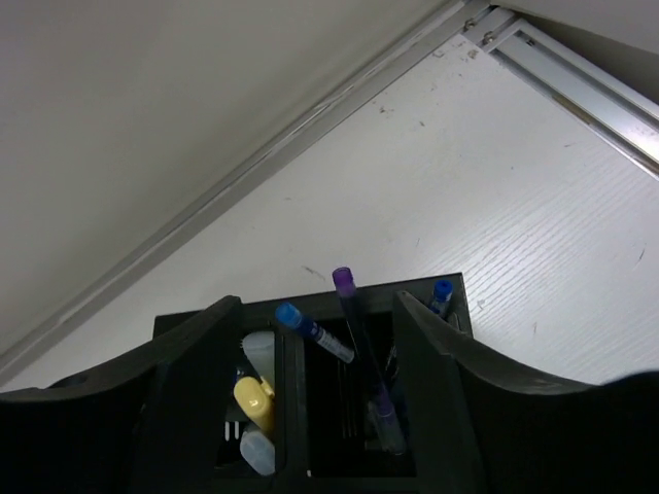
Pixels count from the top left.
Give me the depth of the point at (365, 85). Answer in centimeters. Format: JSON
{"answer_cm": 43.3}
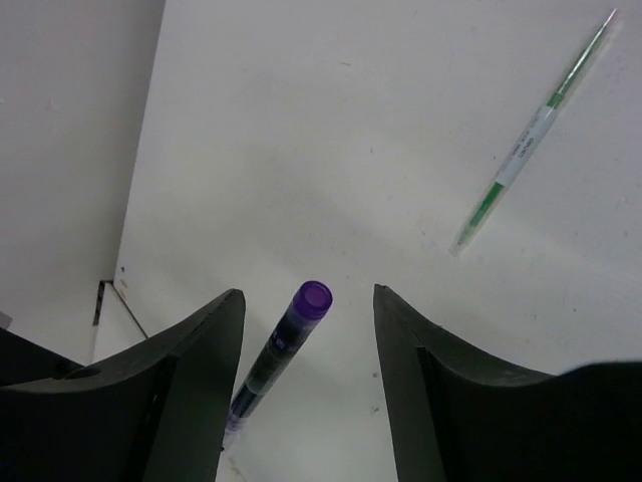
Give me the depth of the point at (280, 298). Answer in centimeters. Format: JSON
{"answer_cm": 38.3}
